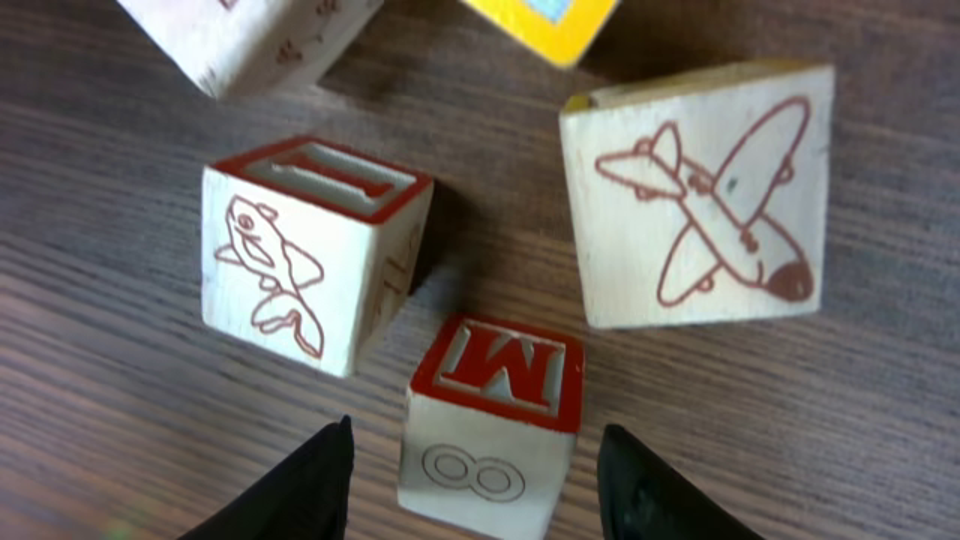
In the tool frame, the white cube located at (315, 210) is offset from the fingertips by 2.3 cm left, 4.9 cm up and 0.3 cm back.
